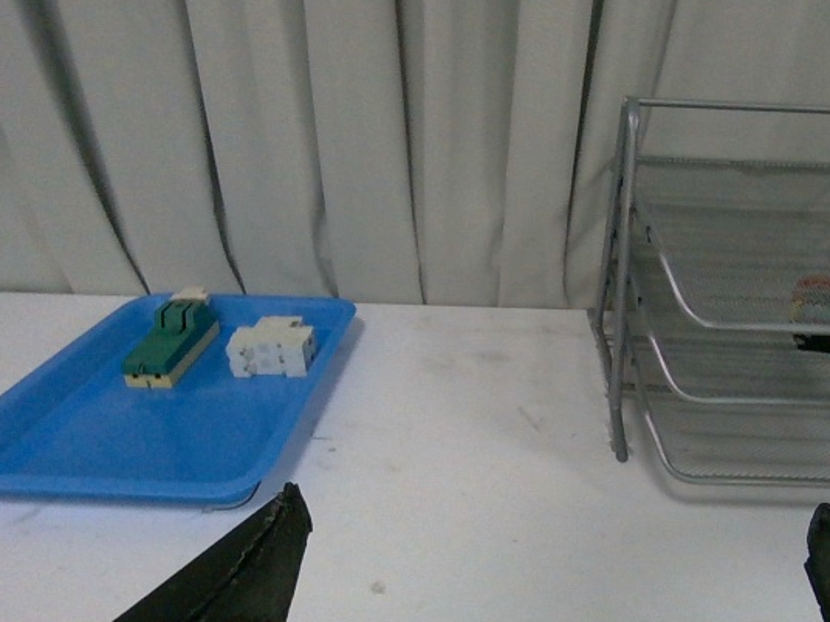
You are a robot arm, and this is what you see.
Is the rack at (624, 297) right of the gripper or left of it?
Right, I think.
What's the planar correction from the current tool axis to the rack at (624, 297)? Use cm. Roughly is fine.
Go 11 centimetres right and 14 centimetres down.
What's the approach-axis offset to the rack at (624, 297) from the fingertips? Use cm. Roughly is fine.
41 centimetres more.
